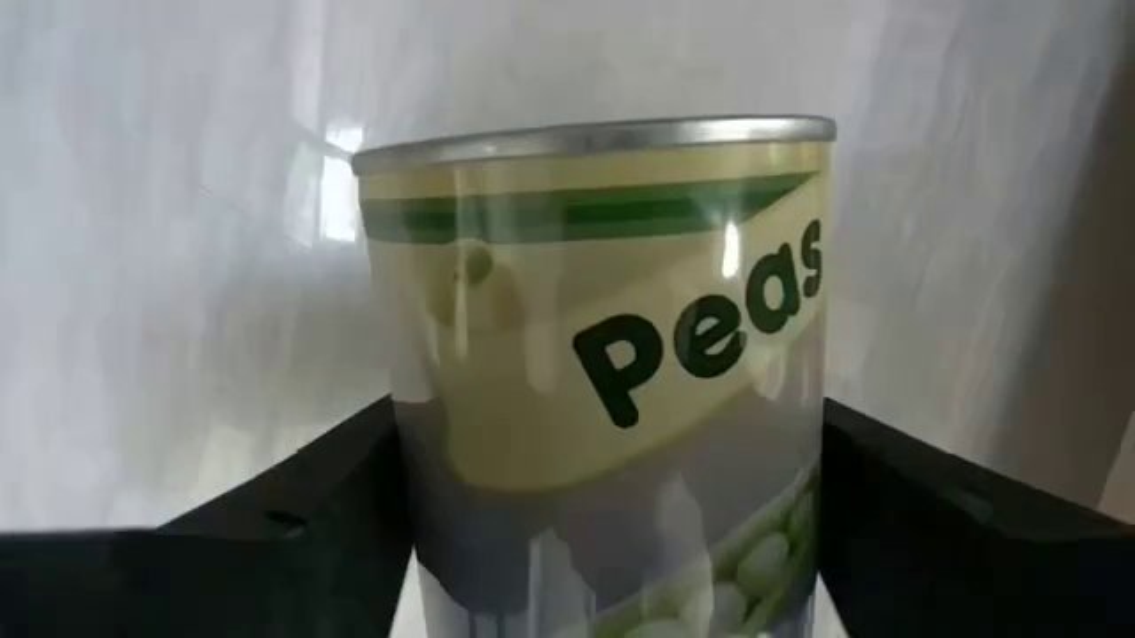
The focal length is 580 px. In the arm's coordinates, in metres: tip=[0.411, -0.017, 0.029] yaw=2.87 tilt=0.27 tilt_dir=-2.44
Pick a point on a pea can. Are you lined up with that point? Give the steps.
Pea can: at (612, 355)
Spot straight below the gripper: (618, 416)
Gap right in the image ≈ -0.012 m
Gap up in the image ≈ 0.021 m
Image right, in the arm's axes = (cos(yaw), sin(yaw)) = (cos(2.87), sin(2.87)) = (-0.963, 0.268)
Image up, in the arm's axes = (-sin(yaw), cos(yaw)) = (-0.268, -0.963)
Move = gap right × image right + gap up × image up = -0.012 × (-0.963, 0.268) + 0.021 × (-0.268, -0.963) = (0.006, -0.023) m
Goal = tip + move = (0.411, -0.017) + (0.006, -0.023) = (0.417, -0.040) m
Distance to move = √(0.006² + (-0.023)²) = 0.024 m
Lined up (within 0.02 m)? 0.024 ≥ 0.02, so no
